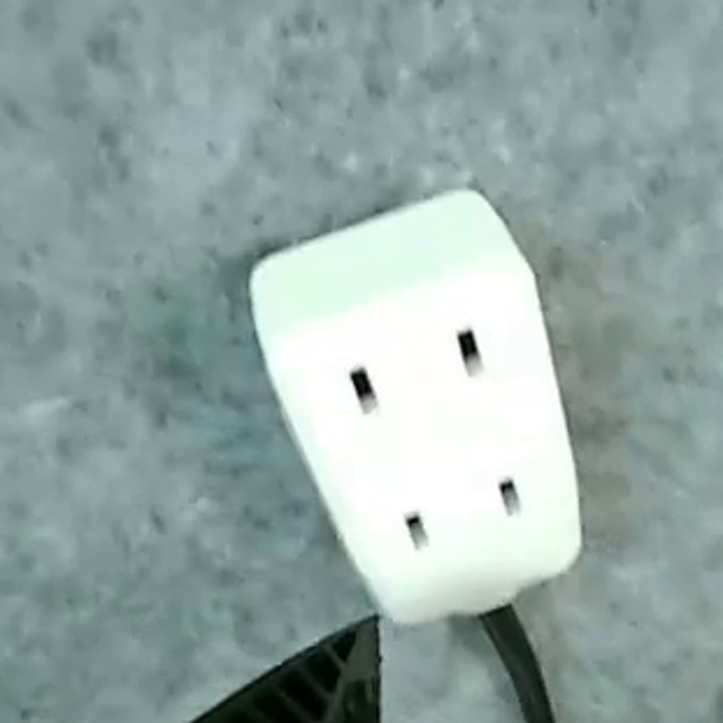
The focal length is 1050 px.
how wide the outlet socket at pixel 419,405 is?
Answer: 2.9 centimetres wide.
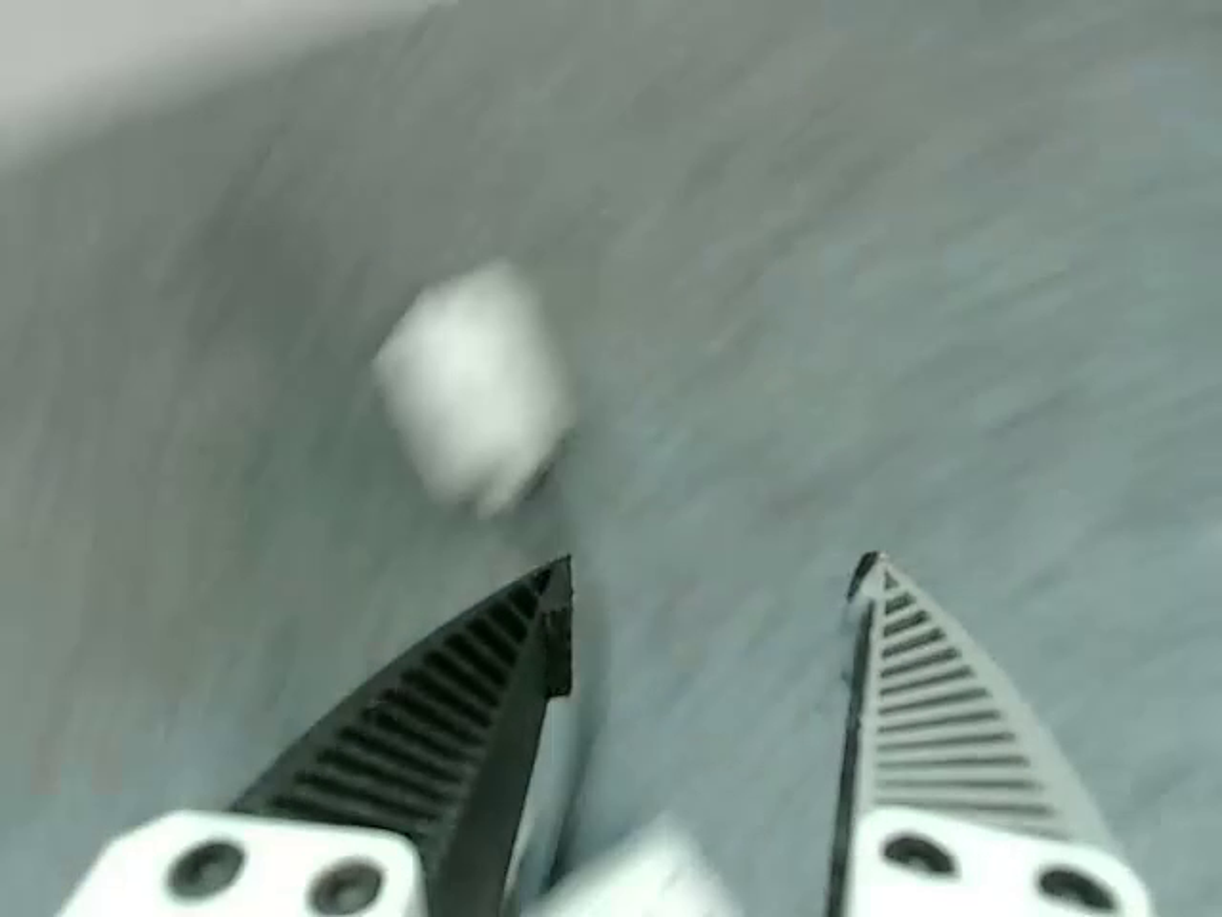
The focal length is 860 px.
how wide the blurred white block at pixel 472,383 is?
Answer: 5.2 centimetres wide.
